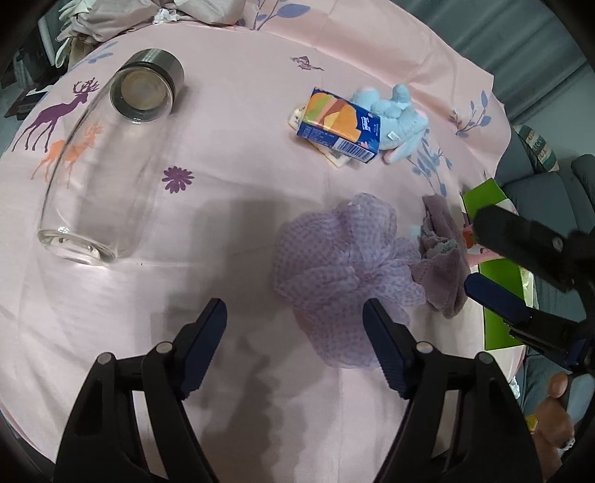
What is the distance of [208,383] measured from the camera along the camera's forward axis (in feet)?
0.38

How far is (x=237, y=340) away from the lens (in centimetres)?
13.2

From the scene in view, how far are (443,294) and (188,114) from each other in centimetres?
29.2

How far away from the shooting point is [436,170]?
315mm

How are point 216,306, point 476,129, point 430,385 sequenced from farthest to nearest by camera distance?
point 476,129 → point 216,306 → point 430,385

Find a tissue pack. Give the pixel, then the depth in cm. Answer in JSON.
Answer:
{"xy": [340, 124], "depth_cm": 17.4}

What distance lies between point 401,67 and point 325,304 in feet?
1.85

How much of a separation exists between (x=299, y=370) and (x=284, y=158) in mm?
173

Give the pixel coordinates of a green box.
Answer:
[498,268]

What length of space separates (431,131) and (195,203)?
1.537ft

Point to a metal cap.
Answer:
(162, 67)

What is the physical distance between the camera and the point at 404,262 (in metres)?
0.17

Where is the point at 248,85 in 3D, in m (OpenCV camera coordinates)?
(-0.057, -0.183, 0.213)

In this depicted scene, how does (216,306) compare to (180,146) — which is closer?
(216,306)

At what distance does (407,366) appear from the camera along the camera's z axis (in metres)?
0.07

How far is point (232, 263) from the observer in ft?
0.49

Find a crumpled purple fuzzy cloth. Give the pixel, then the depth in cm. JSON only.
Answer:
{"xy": [442, 253], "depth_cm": 18.6}

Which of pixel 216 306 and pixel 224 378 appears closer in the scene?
pixel 216 306

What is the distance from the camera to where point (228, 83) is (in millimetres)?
203

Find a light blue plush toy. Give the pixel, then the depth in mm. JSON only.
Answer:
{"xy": [394, 119], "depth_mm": 206}

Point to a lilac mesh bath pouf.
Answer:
(345, 256)

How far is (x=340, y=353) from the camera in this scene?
127 mm

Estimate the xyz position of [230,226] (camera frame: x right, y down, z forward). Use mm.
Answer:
(-47, -12, 157)
